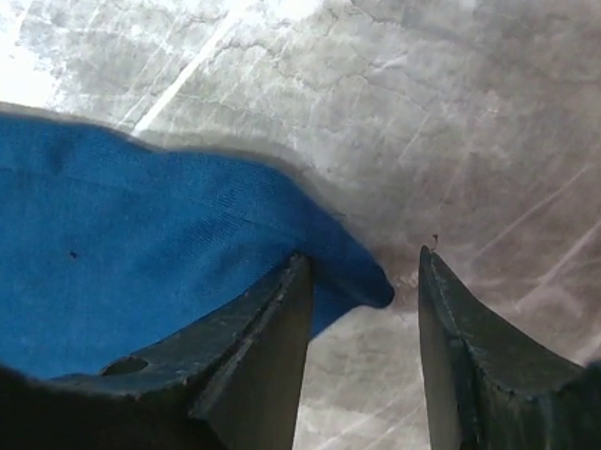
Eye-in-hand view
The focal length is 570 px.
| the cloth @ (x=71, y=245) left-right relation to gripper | left |
